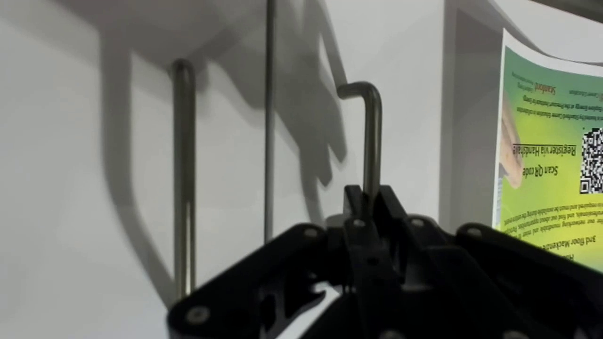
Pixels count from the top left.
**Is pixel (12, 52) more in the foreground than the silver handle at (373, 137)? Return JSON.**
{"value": true}

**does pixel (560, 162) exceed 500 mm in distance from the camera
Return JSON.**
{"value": false}

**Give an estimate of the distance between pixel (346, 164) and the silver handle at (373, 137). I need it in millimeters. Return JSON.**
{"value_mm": 29}

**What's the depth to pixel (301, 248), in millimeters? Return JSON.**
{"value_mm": 111}

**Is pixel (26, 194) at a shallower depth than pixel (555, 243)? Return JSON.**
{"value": true}

